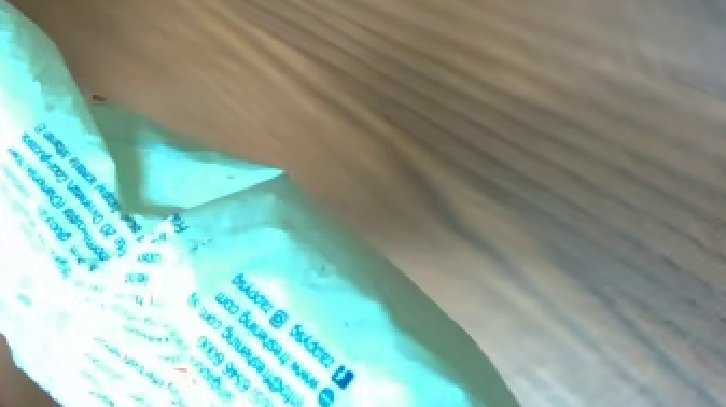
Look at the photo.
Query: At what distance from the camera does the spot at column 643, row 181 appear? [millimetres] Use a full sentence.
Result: Seen from the camera, the spot at column 643, row 181 lies at a depth of 186 millimetres.
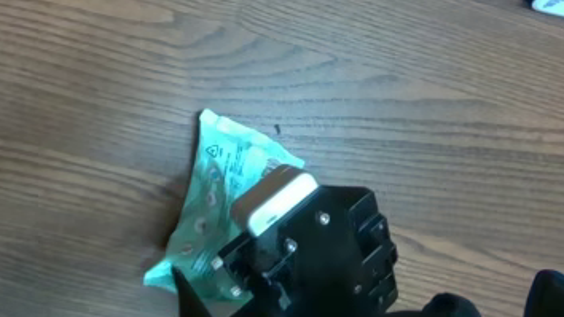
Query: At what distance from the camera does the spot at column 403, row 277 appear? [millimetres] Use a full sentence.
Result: Seen from the camera, the spot at column 403, row 277 lies at a depth of 423 millimetres.
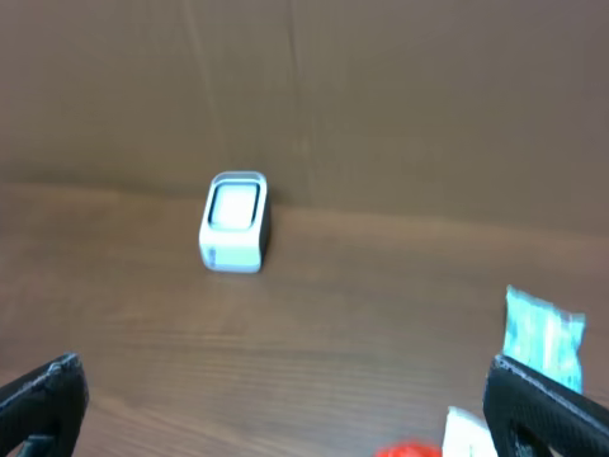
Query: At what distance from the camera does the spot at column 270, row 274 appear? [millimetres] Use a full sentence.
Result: Seen from the camera, the spot at column 270, row 274 lies at a depth of 598 millimetres.
